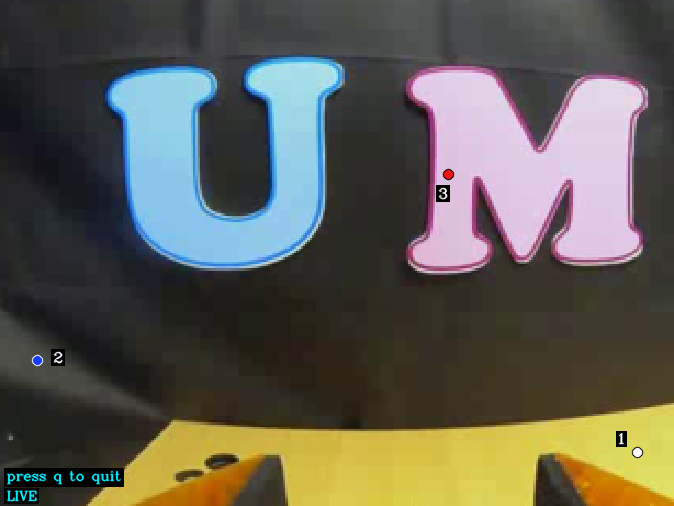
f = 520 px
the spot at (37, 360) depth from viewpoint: 29.1 inches
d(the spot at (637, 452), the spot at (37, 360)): 37.8 inches
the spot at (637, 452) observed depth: 24.4 inches
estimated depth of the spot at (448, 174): 27.0 inches
